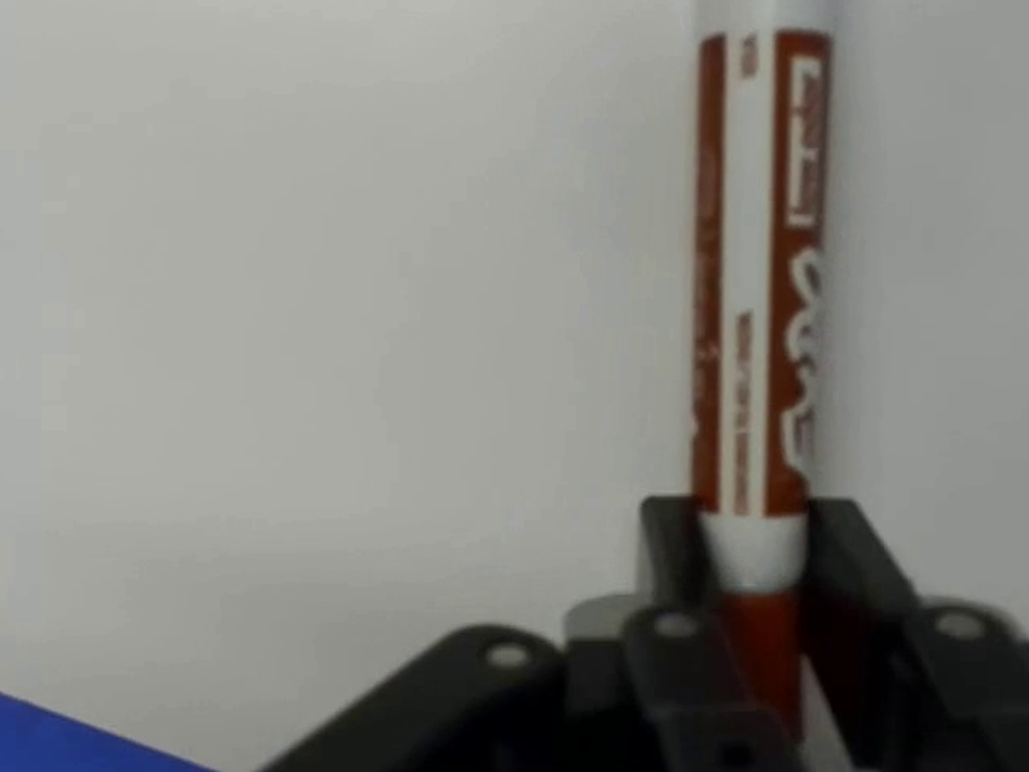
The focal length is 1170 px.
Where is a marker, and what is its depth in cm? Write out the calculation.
Location: (761, 267)
Edges: (692, 309), (824, 311)
Apparent span = sqrt((824 - 692)^2 + (311 - 309)^2) = 132 px
True span ≈ 1.8 cm
Distance from the camera = focal length * true span / apparent span = 1170 * 1.8 / 132 = 16.0 cm
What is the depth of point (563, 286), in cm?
16.9
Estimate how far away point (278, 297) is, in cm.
17.0
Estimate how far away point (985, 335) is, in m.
0.17
